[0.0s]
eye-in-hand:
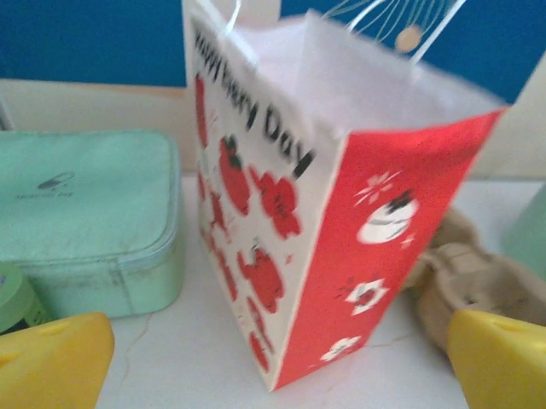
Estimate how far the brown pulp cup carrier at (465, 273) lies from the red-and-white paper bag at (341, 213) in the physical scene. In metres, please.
0.227

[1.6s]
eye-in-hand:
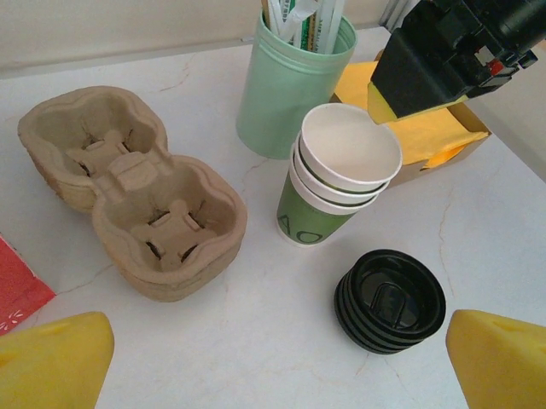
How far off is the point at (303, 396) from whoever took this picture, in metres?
0.298

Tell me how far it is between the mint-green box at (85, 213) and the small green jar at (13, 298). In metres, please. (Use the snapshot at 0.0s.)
0.100

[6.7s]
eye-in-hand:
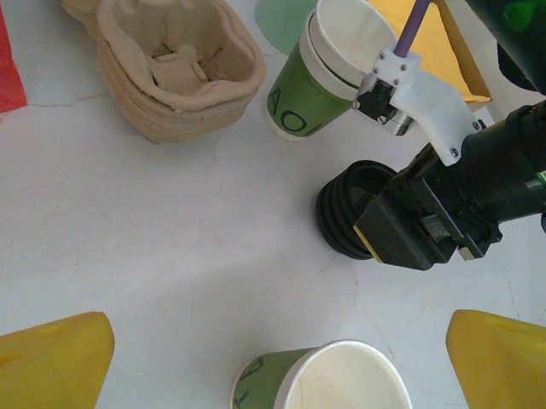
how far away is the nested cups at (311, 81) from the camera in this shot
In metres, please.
0.280

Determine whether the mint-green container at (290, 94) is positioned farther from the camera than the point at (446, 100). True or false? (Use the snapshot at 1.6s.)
True.

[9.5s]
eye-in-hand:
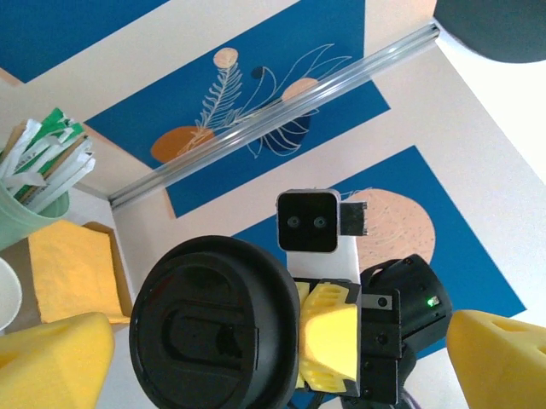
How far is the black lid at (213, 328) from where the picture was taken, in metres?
0.131

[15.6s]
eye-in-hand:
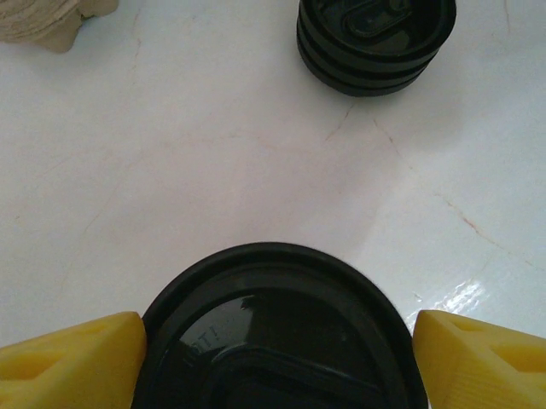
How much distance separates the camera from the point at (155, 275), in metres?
0.211

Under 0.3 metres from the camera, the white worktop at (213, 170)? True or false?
True.

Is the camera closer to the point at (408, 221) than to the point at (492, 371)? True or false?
False.

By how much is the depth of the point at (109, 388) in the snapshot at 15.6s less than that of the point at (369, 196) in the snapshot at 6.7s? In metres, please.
0.270

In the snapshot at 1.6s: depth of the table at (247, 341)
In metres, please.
0.312

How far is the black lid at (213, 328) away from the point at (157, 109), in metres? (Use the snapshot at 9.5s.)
0.667

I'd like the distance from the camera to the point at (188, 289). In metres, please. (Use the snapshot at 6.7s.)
0.267

